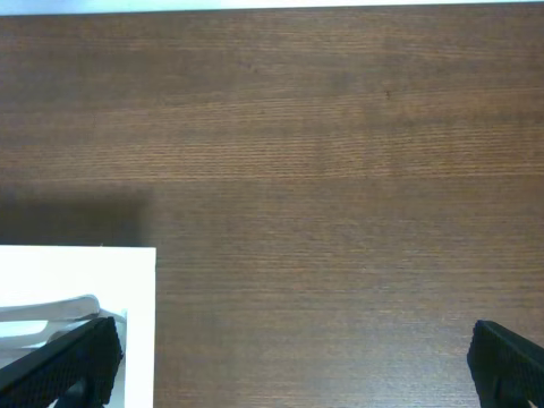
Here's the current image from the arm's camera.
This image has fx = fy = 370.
Which sits in front relative to the camera, point (261, 203) or point (85, 384)?
Point (85, 384) sits closer.

How far does point (96, 59) lie from the point of view of this shot? In cm, please. A rough figure will do.
I'd say 32 cm.

Tell me how far into the scene point (53, 227) sits, measured from the camera. In cm, please. A rough figure will do.
I'd say 31 cm.

Point (331, 92) to point (85, 384), how far? In cm, please. A rough figure will do.
27 cm

distance camera point (328, 127)
In cm, please. A rough figure will do.
Roughly 30 cm.

